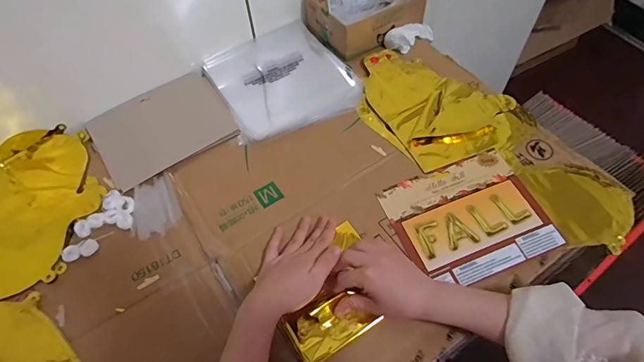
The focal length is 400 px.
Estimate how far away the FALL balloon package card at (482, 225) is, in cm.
52.9
